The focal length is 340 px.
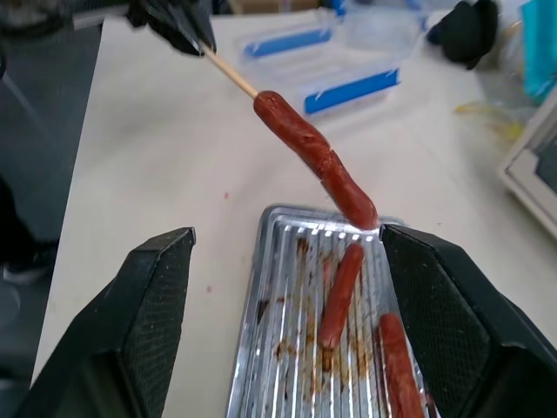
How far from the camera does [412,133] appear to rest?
0.427m

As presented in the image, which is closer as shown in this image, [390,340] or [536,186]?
[390,340]

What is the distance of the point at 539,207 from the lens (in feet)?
1.030

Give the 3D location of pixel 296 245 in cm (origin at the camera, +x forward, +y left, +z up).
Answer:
(29.9, -2.0, -3.1)

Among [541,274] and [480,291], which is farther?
[541,274]

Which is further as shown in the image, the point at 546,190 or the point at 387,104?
the point at 387,104

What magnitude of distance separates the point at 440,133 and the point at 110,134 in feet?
1.302

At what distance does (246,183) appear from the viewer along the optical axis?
347 mm

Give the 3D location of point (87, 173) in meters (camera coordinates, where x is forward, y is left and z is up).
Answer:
(0.342, 0.186, 0.035)

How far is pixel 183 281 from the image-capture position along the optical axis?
0.090 meters

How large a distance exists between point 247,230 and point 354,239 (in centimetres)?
9.6

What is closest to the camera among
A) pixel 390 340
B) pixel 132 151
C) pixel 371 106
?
pixel 390 340

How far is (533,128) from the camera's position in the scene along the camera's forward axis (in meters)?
0.310

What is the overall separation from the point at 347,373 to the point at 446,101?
407 millimetres

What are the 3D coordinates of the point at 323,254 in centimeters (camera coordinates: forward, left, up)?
(29.5, -4.2, -3.9)

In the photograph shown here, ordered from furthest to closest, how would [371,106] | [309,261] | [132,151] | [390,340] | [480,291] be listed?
[371,106] → [132,151] → [309,261] → [390,340] → [480,291]

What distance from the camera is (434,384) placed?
7.1 cm

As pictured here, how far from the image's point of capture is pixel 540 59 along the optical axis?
1.358 ft

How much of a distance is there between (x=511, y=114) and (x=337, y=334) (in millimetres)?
357

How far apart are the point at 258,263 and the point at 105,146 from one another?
8.73 inches

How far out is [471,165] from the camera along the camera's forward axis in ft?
1.285

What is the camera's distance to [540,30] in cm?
42.6

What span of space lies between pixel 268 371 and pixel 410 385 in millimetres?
92
